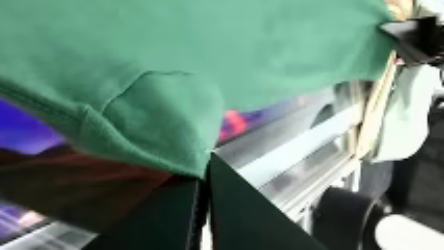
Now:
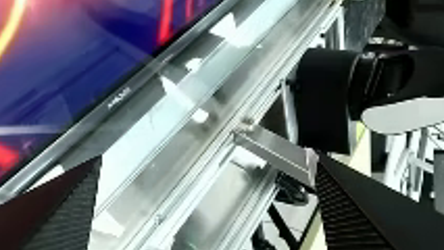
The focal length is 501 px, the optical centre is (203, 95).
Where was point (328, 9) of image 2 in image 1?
[348, 160]
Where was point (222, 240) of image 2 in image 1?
out of view
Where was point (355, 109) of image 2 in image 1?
out of view
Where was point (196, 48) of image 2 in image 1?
[250, 151]
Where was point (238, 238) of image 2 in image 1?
out of view
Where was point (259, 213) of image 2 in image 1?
out of view
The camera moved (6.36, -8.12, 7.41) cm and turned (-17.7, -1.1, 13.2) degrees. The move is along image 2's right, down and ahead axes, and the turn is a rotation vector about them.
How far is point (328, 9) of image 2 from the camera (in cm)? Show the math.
Match in image 1: (348, 160)
Lens distortion: small
Without the rotation = (348, 160) rotated by (17.7, 1.1, -13.2) degrees = (354, -32)
Disparity in y = -32 - 9 = -41 px
Pixels from centre = -32 - 95 = -127 px
Depth = (focal length * move down - pixels from centre * move ahead) / disparity = (501 * (-8.12) - (-127) * 7.41) / (-41) = (-4068.12 - (-941.07)) / (-41) = -3127.05 / (-41) = 76.3 cm
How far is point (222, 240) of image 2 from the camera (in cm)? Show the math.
Match in image 1: out of view, so can't triangulate
Depth: about 58.5 cm
